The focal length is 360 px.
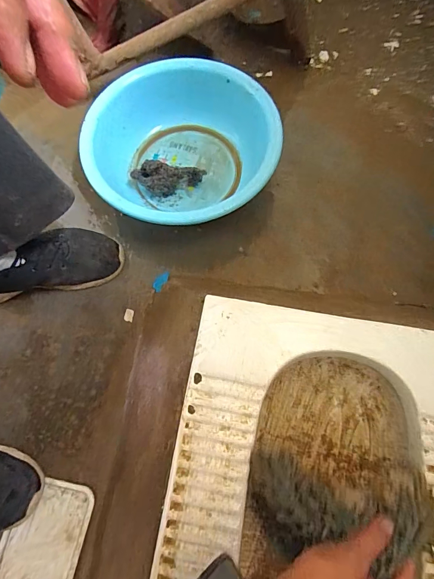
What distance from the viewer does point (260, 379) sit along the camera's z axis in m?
0.483

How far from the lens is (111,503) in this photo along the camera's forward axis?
1.727 ft

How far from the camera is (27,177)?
482mm

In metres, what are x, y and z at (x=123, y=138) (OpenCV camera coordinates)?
(-0.196, -0.314, 0.745)

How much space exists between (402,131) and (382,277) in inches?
13.49

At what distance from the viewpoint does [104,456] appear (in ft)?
1.839

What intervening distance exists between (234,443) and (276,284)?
301mm

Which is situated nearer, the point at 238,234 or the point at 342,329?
the point at 342,329

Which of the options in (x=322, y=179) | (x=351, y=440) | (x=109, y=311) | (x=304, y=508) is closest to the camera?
(x=304, y=508)

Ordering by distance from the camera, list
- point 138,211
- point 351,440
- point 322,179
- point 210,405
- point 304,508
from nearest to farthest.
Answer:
point 304,508 < point 210,405 < point 351,440 < point 138,211 < point 322,179

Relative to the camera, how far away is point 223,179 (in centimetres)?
74.4

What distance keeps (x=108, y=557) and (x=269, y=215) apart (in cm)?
62.0

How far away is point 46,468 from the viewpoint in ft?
1.876

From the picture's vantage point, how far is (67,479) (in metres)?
0.565

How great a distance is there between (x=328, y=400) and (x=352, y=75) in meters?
0.721

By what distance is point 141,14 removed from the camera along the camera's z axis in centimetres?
85.7

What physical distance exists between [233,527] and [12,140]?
54.7 cm

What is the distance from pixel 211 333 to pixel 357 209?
1.354 ft

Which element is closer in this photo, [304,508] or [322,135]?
[304,508]

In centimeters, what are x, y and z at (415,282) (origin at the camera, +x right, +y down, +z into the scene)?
(36.2, -1.4, 65.2)

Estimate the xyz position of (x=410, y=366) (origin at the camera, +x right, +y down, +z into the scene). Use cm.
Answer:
(25.9, 10.3, 47.8)

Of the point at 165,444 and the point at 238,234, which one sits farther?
the point at 238,234

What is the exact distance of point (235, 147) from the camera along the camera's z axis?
76.1 centimetres
